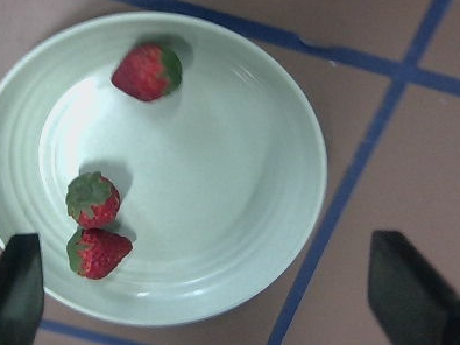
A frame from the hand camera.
Work out how far the plate at (x=217, y=164) is from the strawberry at (x=149, y=72). (in centimeters) Round it. Format: JSON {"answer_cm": 8}
I want to know how far the plate at (x=217, y=164) is from the camera. (in centimeters) Round it. Format: JSON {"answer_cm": 32}
Find the true width of the strawberry at (x=149, y=72). (in centimeters) Round it. Format: JSON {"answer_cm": 3}
